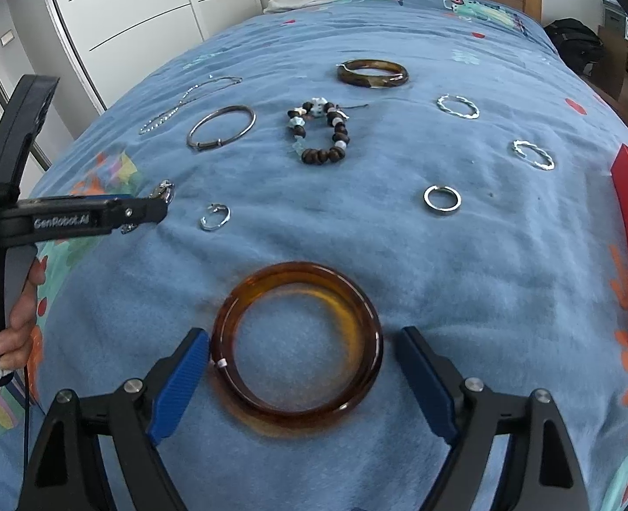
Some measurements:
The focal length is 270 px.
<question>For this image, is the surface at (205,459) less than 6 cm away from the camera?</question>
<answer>no</answer>
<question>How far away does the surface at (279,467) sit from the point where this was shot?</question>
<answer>8.3 cm</answer>
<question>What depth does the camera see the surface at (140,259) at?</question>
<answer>15.6 cm</answer>
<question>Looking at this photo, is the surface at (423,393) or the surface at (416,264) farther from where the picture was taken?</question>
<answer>the surface at (416,264)</answer>
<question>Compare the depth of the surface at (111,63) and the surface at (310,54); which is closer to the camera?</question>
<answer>the surface at (310,54)</answer>
